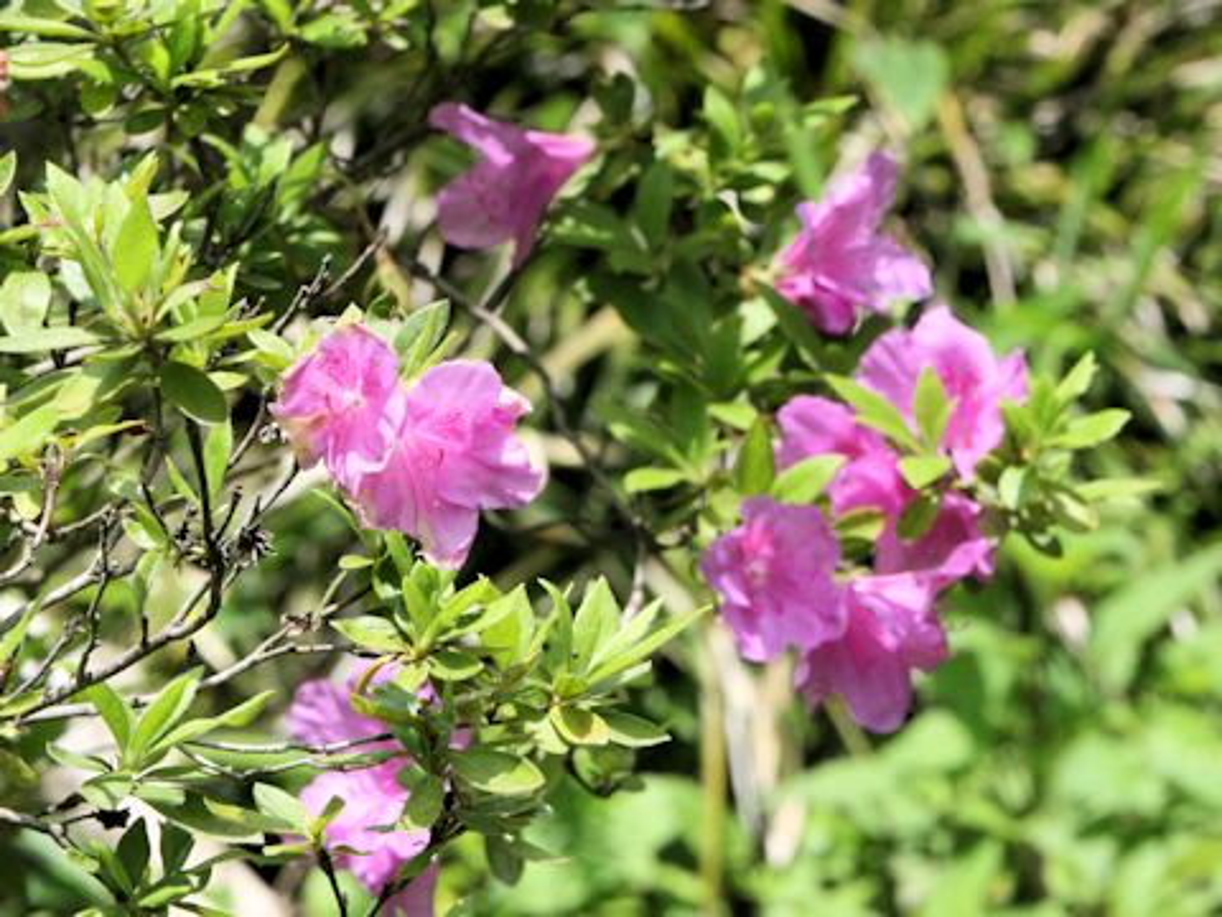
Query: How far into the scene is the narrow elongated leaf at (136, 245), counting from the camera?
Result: I'd say 0.773 meters.
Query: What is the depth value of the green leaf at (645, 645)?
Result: About 0.828 meters from the camera.
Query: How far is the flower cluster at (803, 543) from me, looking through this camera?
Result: It's 0.948 meters away.
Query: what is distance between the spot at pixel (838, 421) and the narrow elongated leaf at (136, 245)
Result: Somewhere around 0.280 meters.
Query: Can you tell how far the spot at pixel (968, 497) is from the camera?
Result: Around 0.964 meters.
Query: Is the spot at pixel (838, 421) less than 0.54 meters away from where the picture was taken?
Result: no
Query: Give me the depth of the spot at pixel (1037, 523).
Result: Somewhere near 0.965 meters.
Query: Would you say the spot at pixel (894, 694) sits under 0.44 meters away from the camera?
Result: no
